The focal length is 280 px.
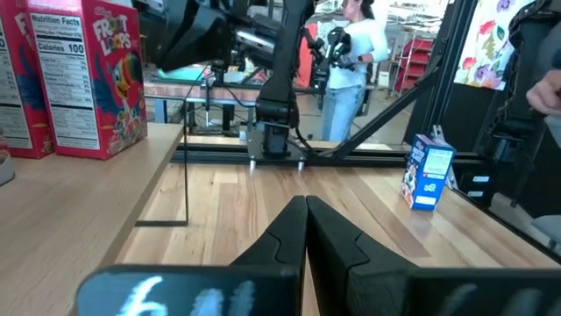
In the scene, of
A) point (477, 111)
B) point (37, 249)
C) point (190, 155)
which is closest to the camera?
point (37, 249)

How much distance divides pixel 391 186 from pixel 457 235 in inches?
6.67

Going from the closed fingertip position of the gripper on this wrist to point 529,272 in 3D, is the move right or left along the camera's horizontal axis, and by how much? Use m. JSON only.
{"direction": "right", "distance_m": 0.021}

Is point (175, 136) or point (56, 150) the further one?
point (175, 136)

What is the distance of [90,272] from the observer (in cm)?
12.9

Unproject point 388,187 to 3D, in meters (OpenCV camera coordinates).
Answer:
(0.220, 0.055, 0.588)

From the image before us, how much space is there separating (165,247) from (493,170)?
2.649 ft

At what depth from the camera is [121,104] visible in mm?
245

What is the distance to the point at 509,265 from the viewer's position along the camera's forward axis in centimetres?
38.9

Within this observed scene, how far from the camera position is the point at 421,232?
44.6 centimetres

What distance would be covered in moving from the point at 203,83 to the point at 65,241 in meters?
1.582

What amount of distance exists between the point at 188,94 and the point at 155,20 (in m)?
1.321

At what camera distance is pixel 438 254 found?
1.306 feet

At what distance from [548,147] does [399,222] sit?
244.0cm

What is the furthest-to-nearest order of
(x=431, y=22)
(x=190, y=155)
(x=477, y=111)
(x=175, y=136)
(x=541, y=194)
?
(x=431, y=22) → (x=477, y=111) → (x=541, y=194) → (x=190, y=155) → (x=175, y=136)

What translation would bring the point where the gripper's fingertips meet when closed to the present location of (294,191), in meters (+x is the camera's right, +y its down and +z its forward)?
(0.013, 0.039, 0.424)

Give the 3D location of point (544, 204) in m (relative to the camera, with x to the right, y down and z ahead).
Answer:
(1.967, 0.324, 2.106)

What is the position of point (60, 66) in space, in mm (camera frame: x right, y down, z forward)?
(-159, -68, 202)

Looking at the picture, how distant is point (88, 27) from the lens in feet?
0.645

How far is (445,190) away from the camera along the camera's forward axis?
605 mm

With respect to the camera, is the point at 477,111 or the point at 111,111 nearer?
the point at 111,111

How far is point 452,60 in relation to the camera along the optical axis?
24.51 inches

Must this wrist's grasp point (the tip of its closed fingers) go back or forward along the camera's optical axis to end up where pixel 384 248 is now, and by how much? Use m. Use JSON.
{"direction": "back", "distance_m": 0.043}

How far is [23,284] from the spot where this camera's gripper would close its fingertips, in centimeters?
12.5

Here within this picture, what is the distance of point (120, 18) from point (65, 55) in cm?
5.4

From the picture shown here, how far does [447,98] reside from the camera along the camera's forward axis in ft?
2.126

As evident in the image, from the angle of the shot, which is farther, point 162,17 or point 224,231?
point 224,231
